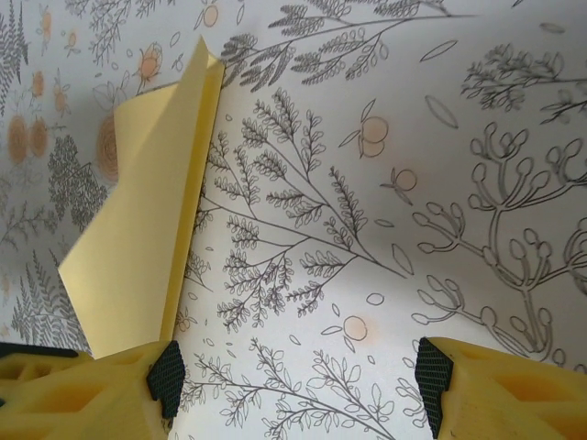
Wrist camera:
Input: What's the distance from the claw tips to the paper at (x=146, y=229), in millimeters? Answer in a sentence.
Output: Measured from the fingertips, the paper at (x=146, y=229) is 101 millimeters away.
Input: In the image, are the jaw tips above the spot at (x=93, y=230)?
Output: No.
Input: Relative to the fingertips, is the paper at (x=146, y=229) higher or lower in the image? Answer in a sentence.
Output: The paper at (x=146, y=229) is higher in the image.
